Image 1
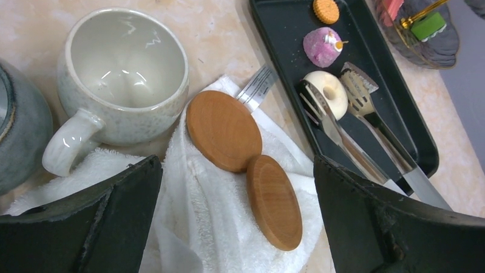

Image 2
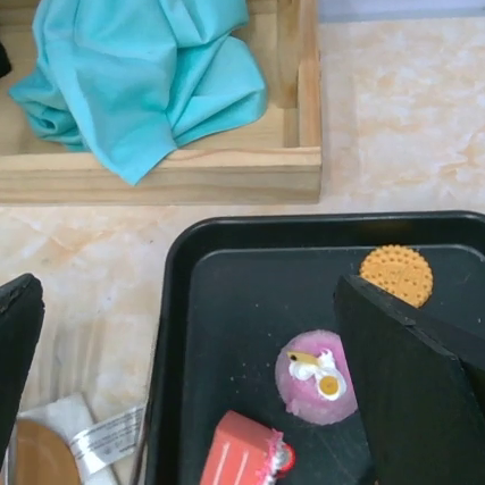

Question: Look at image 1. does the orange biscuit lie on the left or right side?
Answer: Right.

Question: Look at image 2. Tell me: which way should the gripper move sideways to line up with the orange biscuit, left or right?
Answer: Right.

